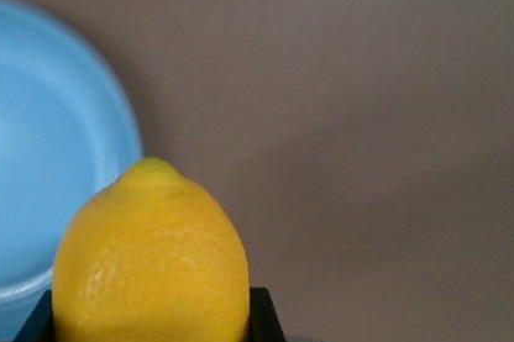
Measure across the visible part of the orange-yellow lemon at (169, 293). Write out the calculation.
Real size: about 5.9 cm
Edge pixels: (52, 295), (248, 292)
Size in the image = sqrt((248 - 52)^2 + (295 - 292)^2) = 196 px
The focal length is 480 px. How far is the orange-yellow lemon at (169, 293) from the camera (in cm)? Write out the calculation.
Distance from the camera = focal length * real size / size in the image = 480 * 5.9 / 196 = 14.4 cm
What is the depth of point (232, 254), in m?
0.144
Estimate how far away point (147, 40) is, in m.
0.289
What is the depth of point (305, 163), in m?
0.294
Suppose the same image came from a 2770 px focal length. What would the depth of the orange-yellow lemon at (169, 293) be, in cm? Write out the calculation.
Distance from the camera = focal length * real size / size in the image = 2770 * 5.9 / 196 = 83.4 cm
